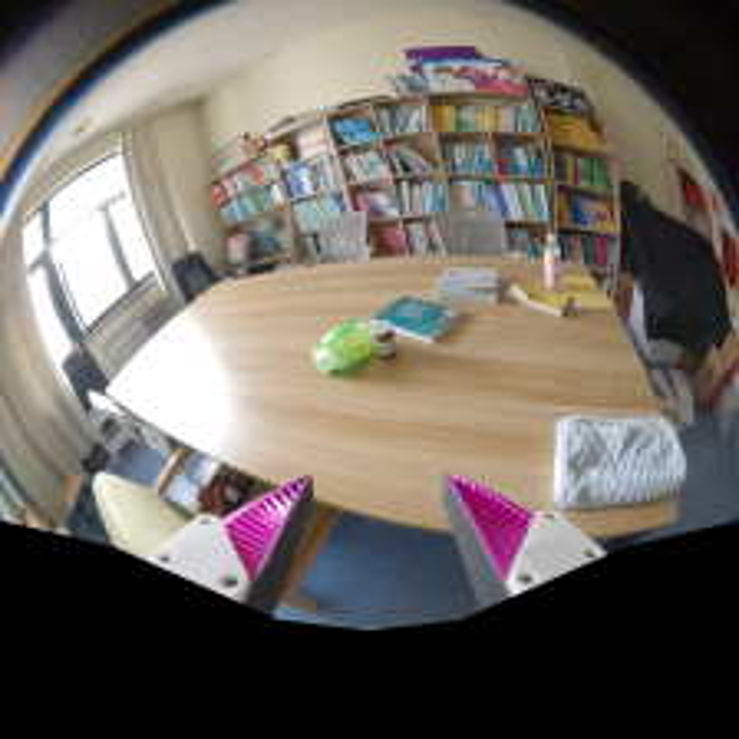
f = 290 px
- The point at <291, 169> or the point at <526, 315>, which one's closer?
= point at <526, 315>
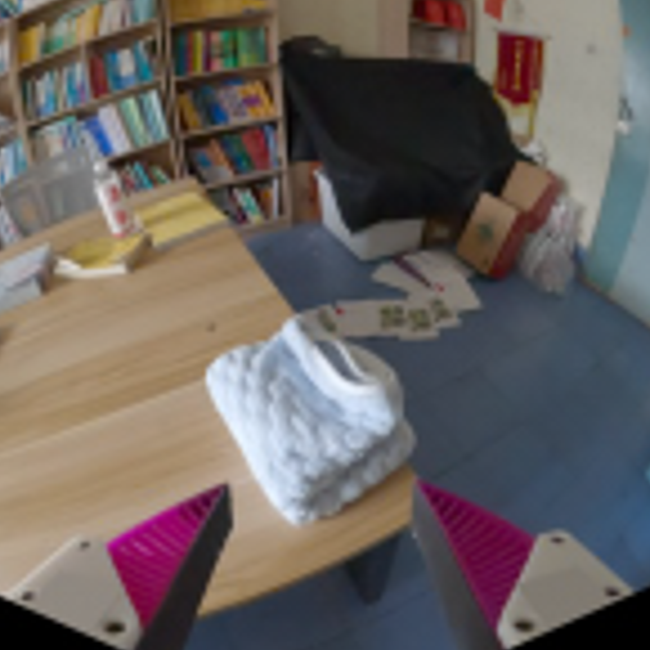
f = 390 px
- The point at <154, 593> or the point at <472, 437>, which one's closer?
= point at <154, 593>
